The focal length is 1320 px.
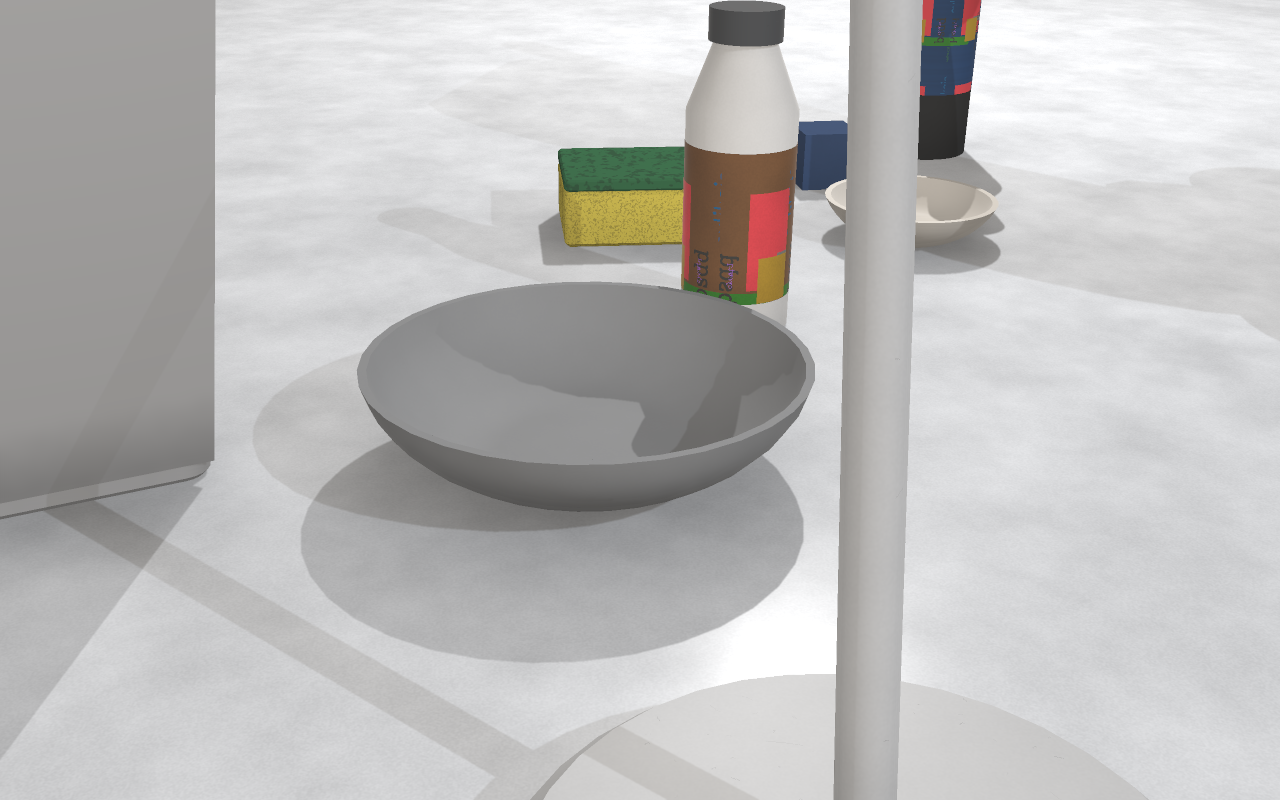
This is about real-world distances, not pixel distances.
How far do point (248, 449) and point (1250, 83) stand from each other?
900 mm

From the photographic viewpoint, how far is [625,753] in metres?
0.289

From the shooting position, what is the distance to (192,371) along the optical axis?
0.392 metres

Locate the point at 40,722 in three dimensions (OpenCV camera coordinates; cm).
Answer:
(-14.7, 7.9, 32.4)

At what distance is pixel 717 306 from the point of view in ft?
1.609

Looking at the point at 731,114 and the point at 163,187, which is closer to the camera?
the point at 163,187

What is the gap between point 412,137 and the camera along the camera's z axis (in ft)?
2.824

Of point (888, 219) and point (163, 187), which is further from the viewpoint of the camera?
point (163, 187)

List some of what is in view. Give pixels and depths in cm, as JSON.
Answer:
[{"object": "bowl", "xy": [586, 392], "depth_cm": 49.2}, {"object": "bottle", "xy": [741, 162], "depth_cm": 52.2}]

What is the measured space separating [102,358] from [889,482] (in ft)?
0.788

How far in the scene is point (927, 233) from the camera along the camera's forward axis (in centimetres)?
64.2

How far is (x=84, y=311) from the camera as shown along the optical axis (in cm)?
35.2

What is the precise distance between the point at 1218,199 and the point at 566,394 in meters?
0.456

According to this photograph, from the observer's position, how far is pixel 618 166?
669 millimetres

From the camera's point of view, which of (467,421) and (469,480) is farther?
(467,421)

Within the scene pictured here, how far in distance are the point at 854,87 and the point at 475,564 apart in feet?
0.707

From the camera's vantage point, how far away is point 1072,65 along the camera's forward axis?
1.110 meters

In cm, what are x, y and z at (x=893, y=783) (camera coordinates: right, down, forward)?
(4.8, 7.2, 24.8)
